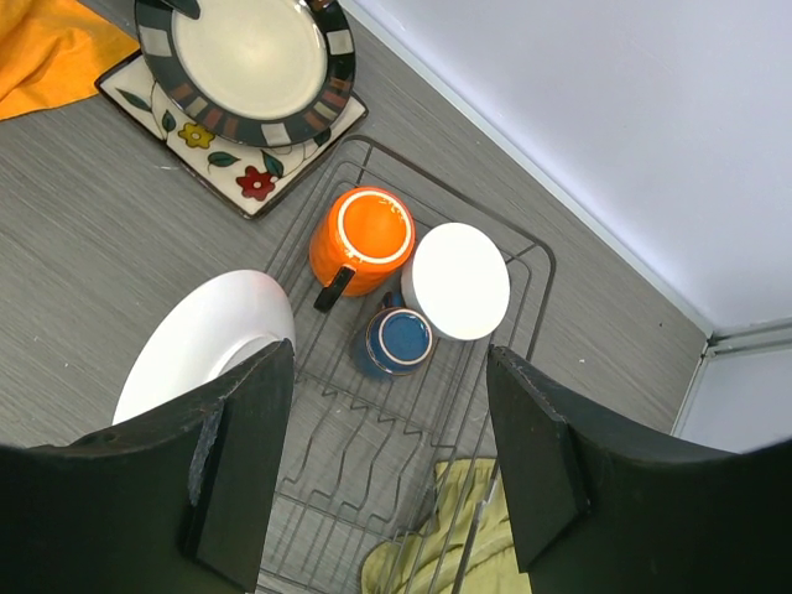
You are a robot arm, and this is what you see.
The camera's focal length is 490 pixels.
- object length the orange mug at (364, 240): 11 cm
- proximity winner the dark-blue cup at (391, 345) vs the dish rack at (366, 439): the dark-blue cup
- depth at the orange mug at (364, 240): 43 cm
- breadth of the orange mug at (364, 240): 8 cm
- width (the dark-blue cup at (391, 345)): 6 cm
- Distance (the dark-blue cup at (391, 345), the orange mug at (364, 240)): 10 cm
